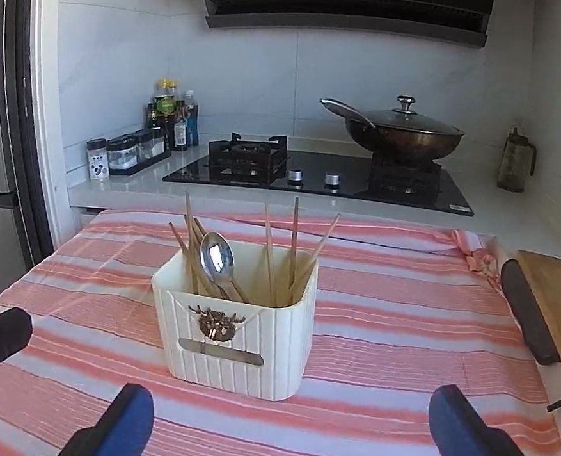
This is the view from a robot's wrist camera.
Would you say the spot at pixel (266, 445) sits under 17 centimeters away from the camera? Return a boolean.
False
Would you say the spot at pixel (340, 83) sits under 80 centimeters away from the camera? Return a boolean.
False
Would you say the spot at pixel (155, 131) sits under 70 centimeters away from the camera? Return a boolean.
False
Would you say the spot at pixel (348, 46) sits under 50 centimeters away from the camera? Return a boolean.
False
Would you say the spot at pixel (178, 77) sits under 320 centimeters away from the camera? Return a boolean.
True
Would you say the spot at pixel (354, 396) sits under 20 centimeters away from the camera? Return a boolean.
False
